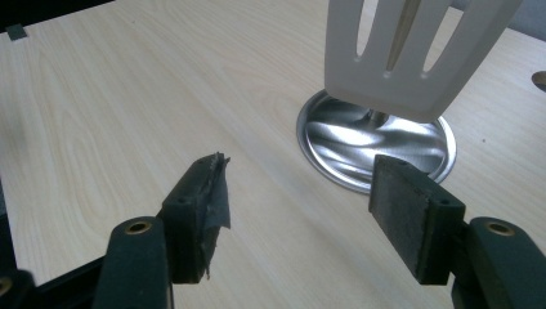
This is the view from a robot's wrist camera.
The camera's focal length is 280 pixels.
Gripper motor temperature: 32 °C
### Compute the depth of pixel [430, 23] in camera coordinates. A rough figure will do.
12 centimeters

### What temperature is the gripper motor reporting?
32 °C

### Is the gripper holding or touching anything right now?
No, its jaws are open with nothing between them.

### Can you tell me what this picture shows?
An open black gripper is over a light wood-grain tabletop, near a pale slotted spatula head above a round, shiny metal base.

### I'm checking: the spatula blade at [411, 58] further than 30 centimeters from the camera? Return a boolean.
false

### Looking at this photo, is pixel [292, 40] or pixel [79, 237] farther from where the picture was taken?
pixel [292, 40]

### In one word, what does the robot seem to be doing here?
Grasping

